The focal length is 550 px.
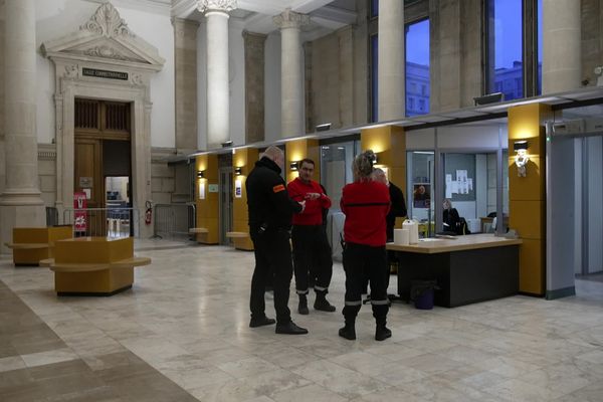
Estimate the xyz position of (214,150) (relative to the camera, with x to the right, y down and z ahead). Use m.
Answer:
(-2.44, -1.43, 15.38)

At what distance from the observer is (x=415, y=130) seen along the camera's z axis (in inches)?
407

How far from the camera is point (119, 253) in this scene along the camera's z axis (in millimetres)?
7691

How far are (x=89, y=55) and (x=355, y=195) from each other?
14.8 m

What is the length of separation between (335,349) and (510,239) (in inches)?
151

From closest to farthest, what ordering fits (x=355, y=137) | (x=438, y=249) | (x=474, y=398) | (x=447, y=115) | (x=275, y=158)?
(x=474, y=398)
(x=275, y=158)
(x=438, y=249)
(x=447, y=115)
(x=355, y=137)

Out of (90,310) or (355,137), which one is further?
(355,137)

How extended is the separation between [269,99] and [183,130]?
3.93 meters

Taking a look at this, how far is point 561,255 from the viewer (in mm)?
7535

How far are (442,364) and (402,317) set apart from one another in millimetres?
1805

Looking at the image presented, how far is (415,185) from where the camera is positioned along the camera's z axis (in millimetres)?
11906

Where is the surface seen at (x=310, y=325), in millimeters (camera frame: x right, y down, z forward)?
(91, 1326, 5848)

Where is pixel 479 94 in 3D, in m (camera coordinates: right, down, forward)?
(5.10, -3.03, 15.65)

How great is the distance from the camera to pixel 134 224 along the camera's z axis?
18344 millimetres

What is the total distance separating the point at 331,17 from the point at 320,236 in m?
14.7

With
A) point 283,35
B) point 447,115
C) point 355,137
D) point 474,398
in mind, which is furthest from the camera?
point 283,35

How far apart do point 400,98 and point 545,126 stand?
19.2 feet

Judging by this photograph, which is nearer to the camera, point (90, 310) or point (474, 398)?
point (474, 398)

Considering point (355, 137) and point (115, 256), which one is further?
point (355, 137)

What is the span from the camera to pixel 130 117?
61.1ft

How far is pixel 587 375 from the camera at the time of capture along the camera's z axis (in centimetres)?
420

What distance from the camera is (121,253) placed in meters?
7.77

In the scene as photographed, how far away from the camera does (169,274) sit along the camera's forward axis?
967 centimetres
